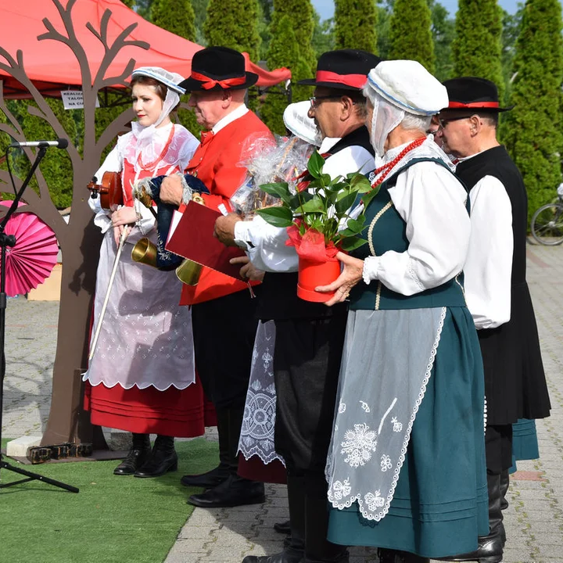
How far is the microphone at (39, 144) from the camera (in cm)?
439.1
